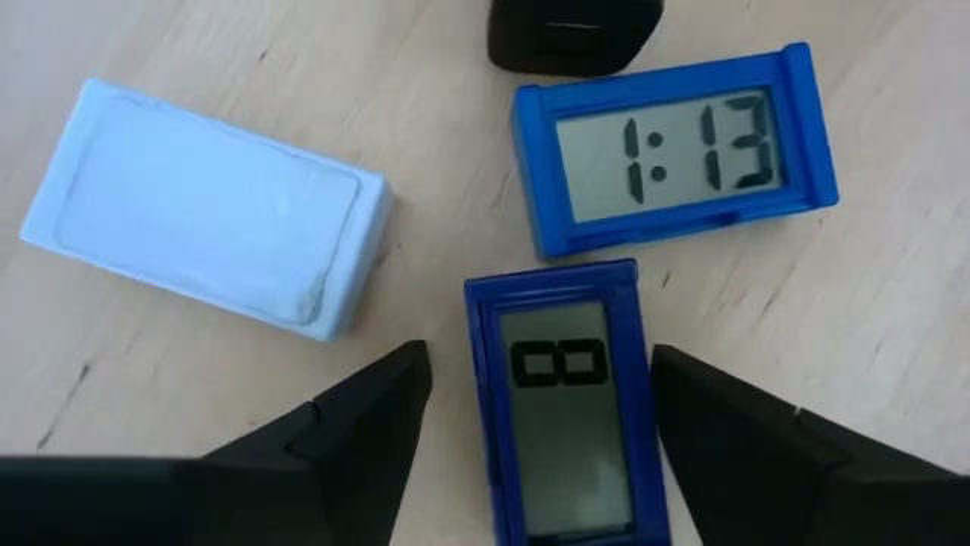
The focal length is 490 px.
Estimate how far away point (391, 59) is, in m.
0.10
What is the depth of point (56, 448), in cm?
9.5
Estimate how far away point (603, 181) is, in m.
0.10
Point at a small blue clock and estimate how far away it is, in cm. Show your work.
Position in the image: (569, 402)
Edge pixels: (482, 423), (654, 401)
Size in pixels = √((654 − 482)² + (423 − 401)²) = 173 px
Real size ≈ 3.3 cm
Distance from the camera = focal length × real size / size in pixels = 490 × 3.3 / 173 = 9.3 cm
